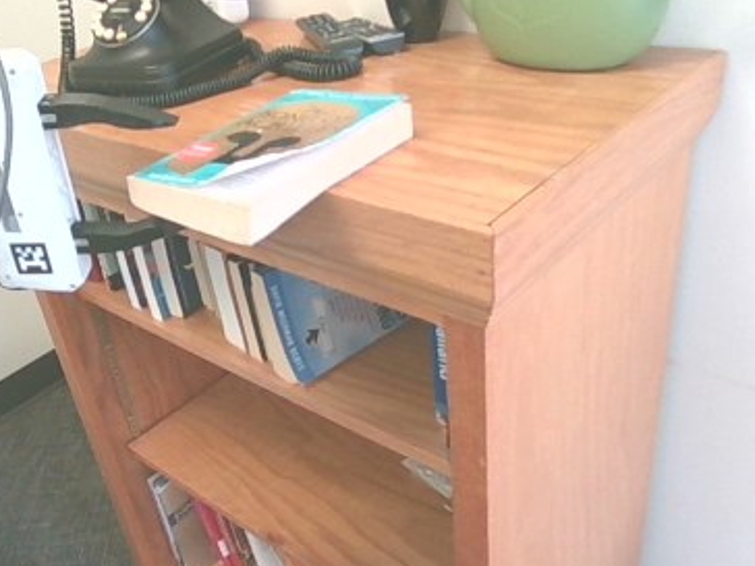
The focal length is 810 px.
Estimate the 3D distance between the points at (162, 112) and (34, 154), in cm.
10.2
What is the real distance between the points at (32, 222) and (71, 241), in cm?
3.4
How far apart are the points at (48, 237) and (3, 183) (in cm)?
5.5
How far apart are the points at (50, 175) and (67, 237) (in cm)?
5.6
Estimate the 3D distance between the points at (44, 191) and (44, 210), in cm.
1.7
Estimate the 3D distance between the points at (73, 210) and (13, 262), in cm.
6.7
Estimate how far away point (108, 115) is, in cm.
59.8
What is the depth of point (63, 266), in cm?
67.5
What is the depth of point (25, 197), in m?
0.64
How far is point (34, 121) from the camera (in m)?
0.60
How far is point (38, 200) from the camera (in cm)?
63.8
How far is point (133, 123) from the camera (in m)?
0.60
